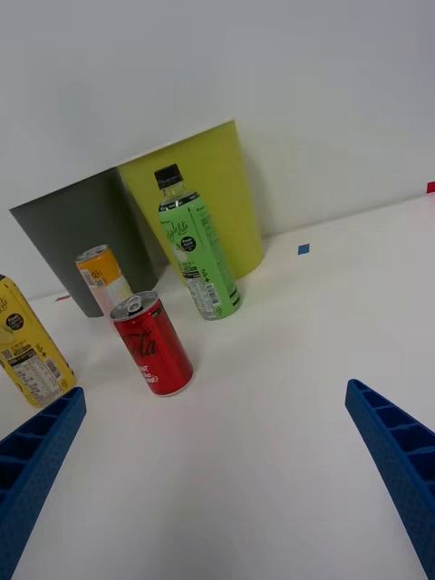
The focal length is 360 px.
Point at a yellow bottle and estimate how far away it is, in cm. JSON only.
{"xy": [25, 349], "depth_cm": 41.8}
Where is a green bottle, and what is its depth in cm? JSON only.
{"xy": [195, 249], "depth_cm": 44.3}
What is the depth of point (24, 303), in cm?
42.3
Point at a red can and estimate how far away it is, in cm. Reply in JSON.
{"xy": [152, 343], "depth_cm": 35.0}
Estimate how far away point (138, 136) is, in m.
0.65
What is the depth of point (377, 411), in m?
0.12
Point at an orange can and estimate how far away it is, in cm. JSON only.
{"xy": [101, 280], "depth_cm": 50.0}
